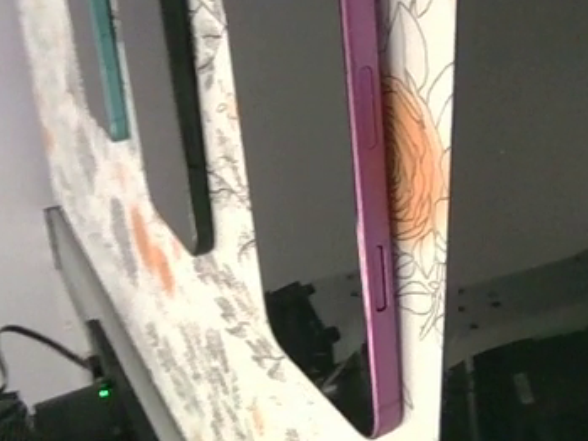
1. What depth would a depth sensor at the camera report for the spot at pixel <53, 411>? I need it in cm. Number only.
57.3
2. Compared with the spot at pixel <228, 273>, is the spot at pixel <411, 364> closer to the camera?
yes
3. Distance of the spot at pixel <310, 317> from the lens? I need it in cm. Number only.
20.7
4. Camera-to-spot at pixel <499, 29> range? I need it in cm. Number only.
10.9
